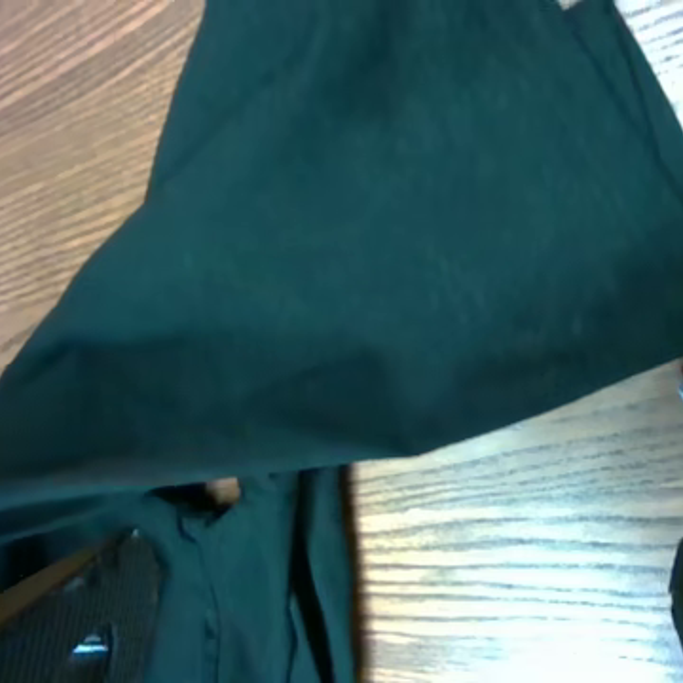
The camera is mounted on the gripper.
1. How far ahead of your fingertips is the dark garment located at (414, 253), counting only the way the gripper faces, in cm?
14.4 cm
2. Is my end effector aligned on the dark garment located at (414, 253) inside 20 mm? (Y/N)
Y
